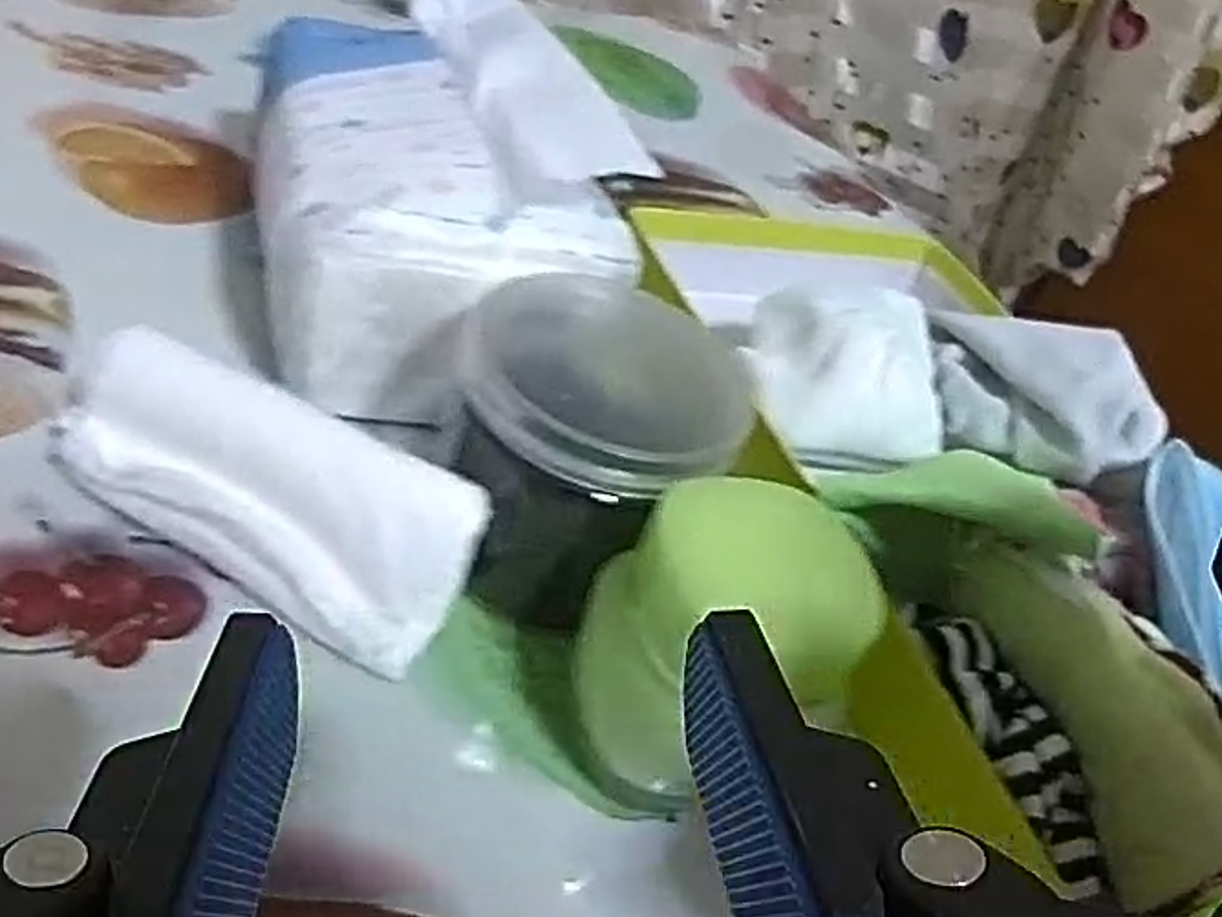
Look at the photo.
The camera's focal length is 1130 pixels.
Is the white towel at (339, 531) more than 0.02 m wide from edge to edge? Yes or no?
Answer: Yes
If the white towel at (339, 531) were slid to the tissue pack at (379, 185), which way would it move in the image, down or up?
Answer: Up
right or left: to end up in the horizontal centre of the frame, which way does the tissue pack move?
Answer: Right
